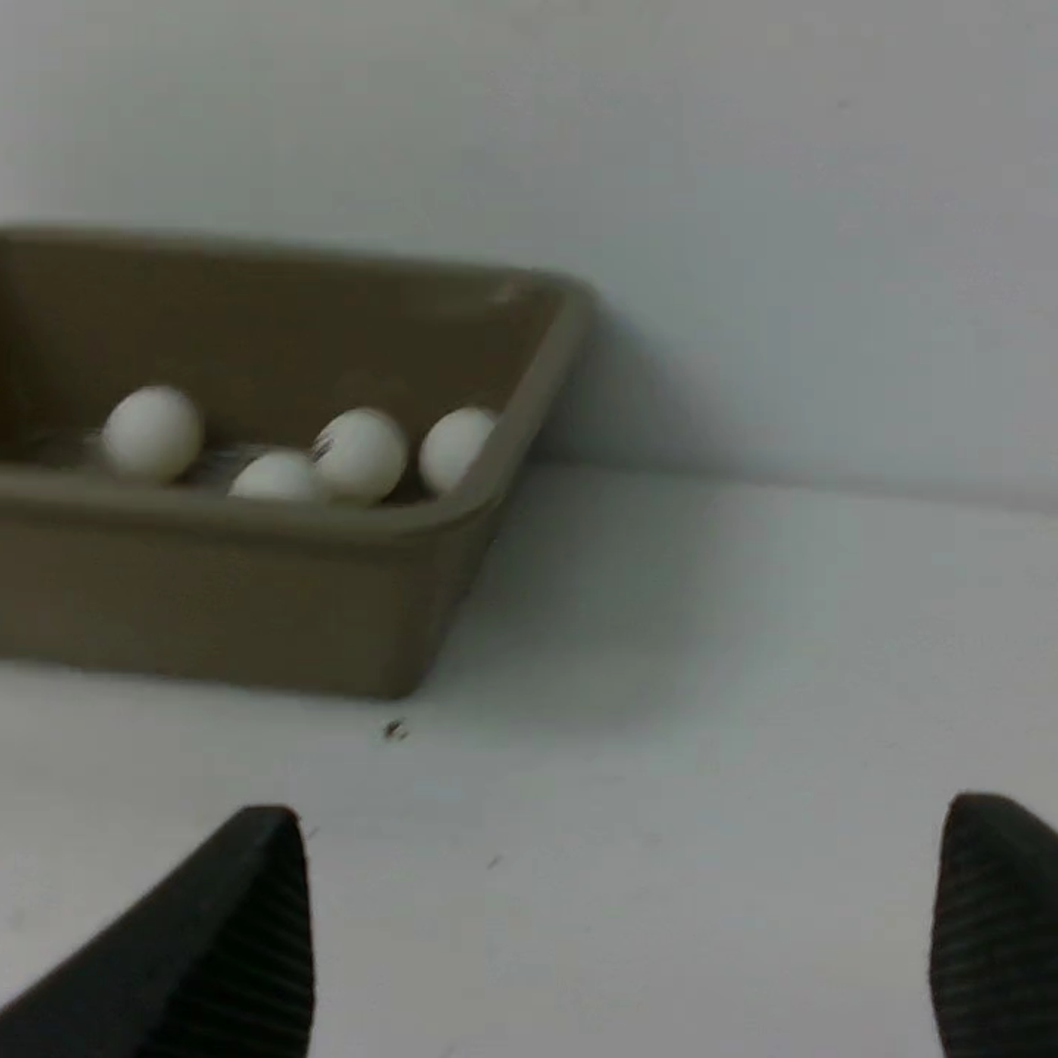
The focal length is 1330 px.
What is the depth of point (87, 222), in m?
0.64
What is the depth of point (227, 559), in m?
0.43
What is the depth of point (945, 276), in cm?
57.1
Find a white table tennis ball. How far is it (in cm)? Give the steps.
Position in the image: (153, 428)
Edges: (102, 434), (202, 434)
Size in pixels = 202 − 102 = 100 px
True size ≈ 4.2 cm
Depth = focal length × true size / size in pixels = 1330 × 4.2 / 100 = 55.9 cm
